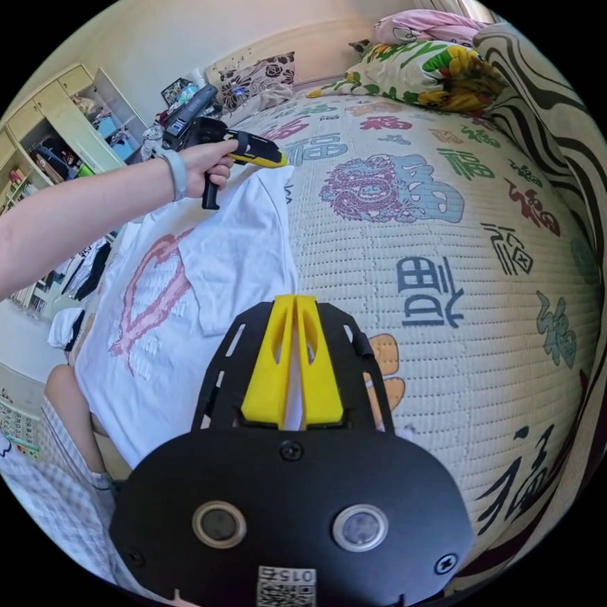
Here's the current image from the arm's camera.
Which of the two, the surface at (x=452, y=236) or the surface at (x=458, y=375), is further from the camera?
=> The surface at (x=452, y=236) is the farther one.
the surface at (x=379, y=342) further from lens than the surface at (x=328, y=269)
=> No.
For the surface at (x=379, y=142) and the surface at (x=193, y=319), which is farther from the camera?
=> The surface at (x=379, y=142), it's more distant.
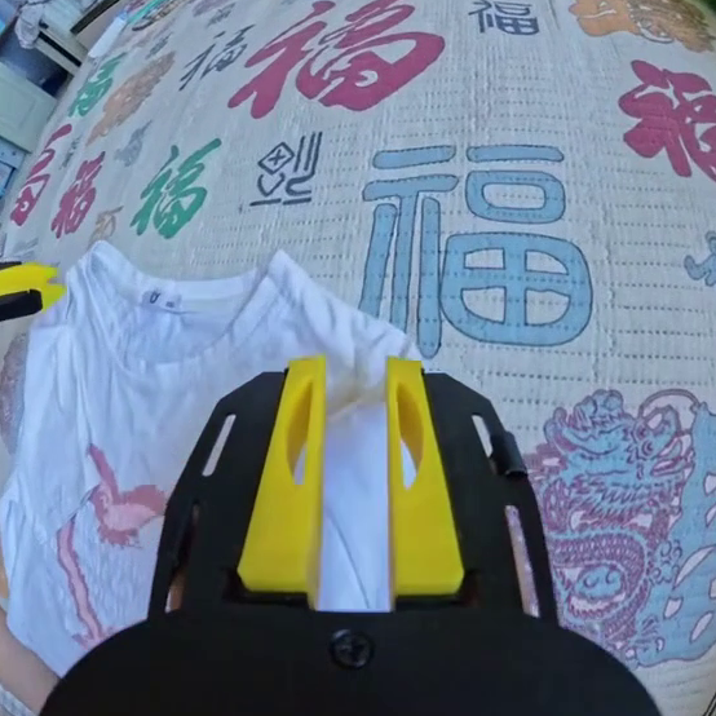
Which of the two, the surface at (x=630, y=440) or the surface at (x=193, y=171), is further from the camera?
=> The surface at (x=193, y=171) is the farther one.
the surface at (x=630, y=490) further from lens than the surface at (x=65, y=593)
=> No.
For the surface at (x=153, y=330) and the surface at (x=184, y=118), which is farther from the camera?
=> The surface at (x=184, y=118), it's more distant.
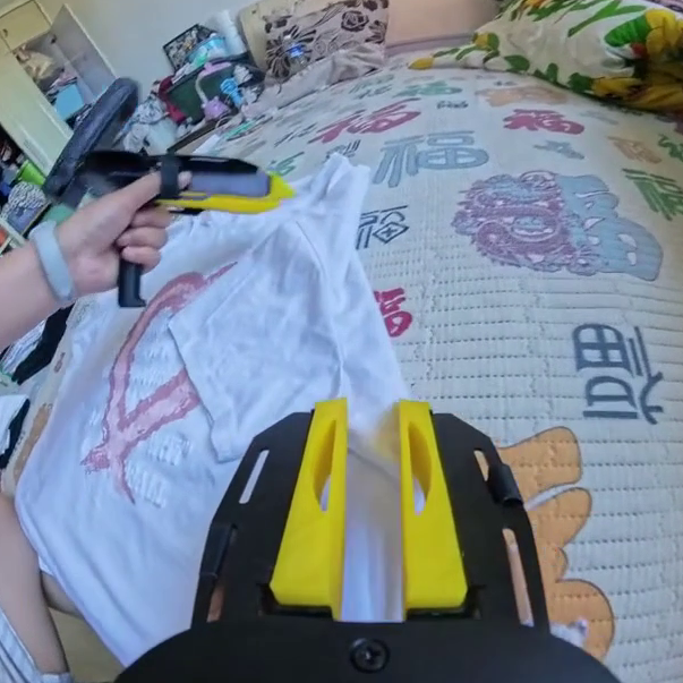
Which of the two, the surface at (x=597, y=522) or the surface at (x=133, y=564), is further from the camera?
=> The surface at (x=133, y=564) is the farther one.
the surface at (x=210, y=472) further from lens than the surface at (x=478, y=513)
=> Yes.
